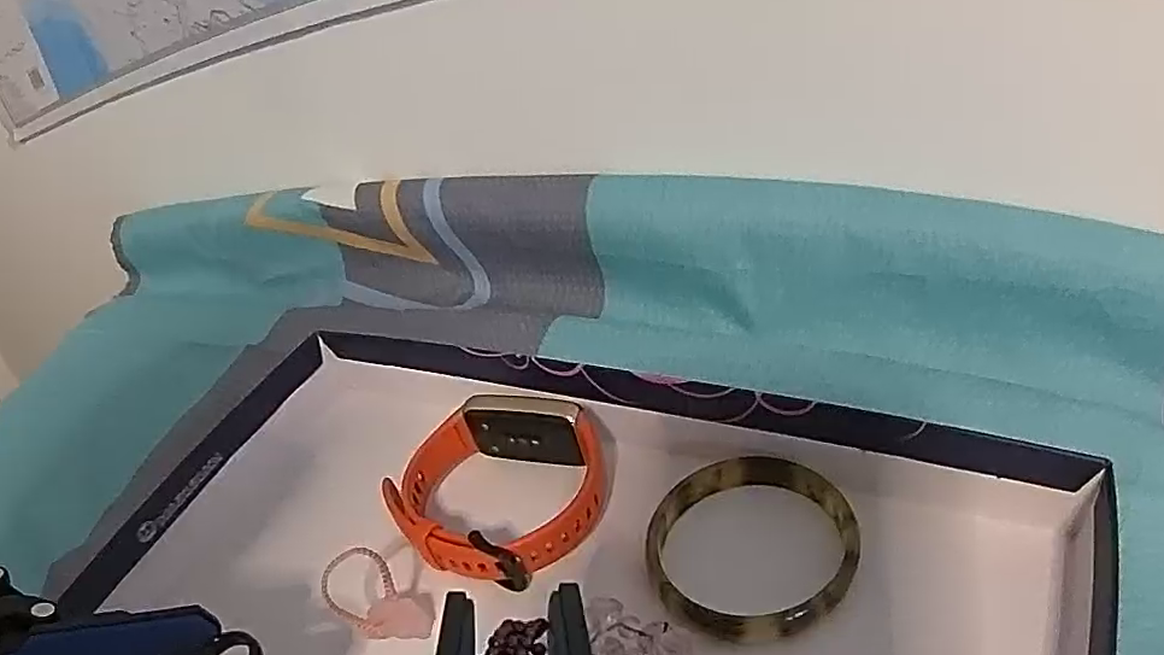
Side to side, the width of the orange watch is about 2.7 inches.
In this image, the depth of the orange watch is roughly 9.9 inches.
